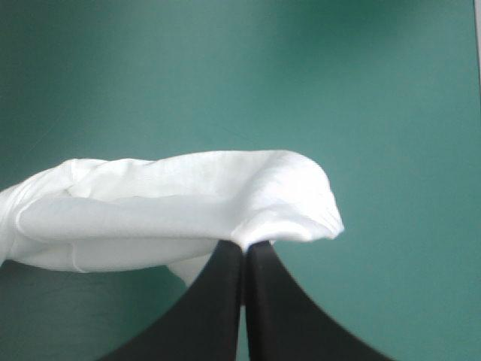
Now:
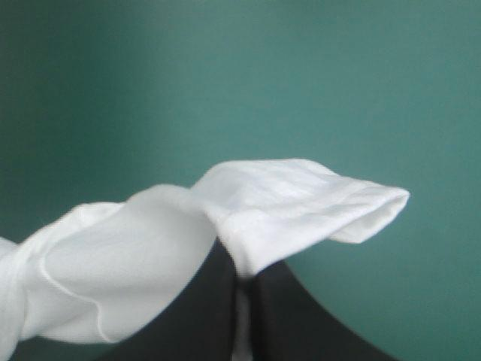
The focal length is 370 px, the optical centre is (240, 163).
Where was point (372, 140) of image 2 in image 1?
[346, 199]
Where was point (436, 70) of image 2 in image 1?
[399, 159]
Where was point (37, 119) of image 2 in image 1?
[72, 104]
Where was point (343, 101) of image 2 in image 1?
[331, 163]
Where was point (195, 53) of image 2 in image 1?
[225, 92]
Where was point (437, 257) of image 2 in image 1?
[378, 305]
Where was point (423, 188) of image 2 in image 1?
[377, 246]
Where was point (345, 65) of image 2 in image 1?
[337, 137]
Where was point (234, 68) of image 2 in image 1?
[254, 113]
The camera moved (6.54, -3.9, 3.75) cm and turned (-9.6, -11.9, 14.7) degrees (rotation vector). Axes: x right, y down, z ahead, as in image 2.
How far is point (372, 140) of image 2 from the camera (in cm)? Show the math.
In image 1: (346, 199)
Lens distortion: small
Corrected for the turn = (346, 199) rotated by (9.6, 11.9, -14.7) degrees = (434, 97)
Shift in x = 434 - 372 = 62 px
Pixels from centre = 434 - 240 = 194 px
Depth = (focal length * move right - pixels from centre * move ahead) / shift = (370 * 6.54 - 194 * 3.75) / 62 = (2419.8 - 727.5) / 62 = 1692.3 / 62 = 27.3 cm
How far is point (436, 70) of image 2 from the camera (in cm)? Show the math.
In image 1: (399, 159)
Lens distortion: small
Corrected for the turn = (399, 159) rotated by (9.6, 11.9, -14.7) degrees = (490, 35)
Shift in x = 490 - 436 = 54 px
Pixels from centre = 490 - 240 = 250 px
Depth = (focal length * move right - pixels from centre * move ahead) / shift = (370 * 6.54 - 250 * 3.75) / 54 = (2419.8 - 937.5) / 54 = 1482.3 / 54 = 27.4 cm
